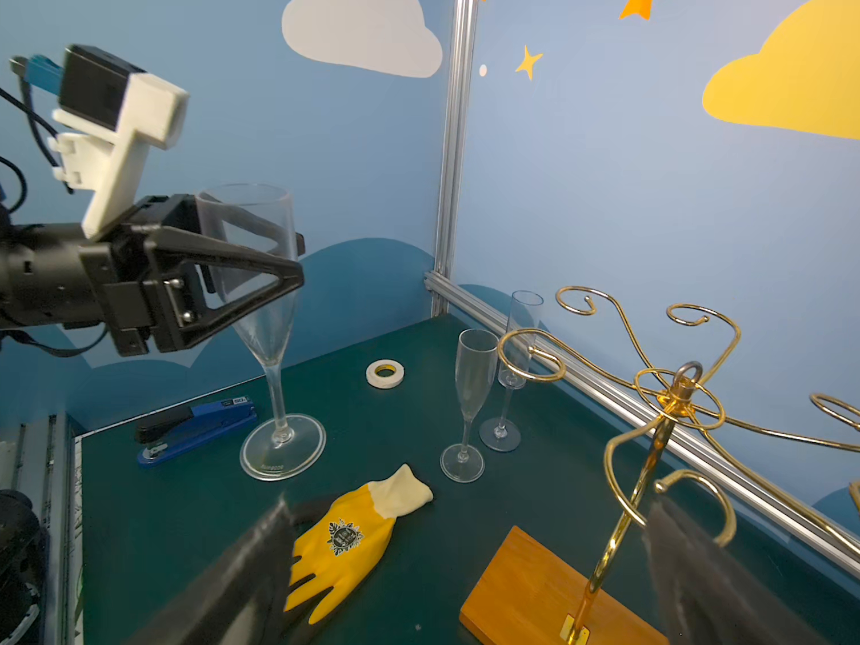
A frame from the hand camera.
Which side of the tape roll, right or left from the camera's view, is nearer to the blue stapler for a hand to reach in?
left
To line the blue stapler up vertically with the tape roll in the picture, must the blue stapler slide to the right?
yes
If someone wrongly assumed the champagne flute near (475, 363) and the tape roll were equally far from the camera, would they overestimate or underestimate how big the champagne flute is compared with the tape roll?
overestimate
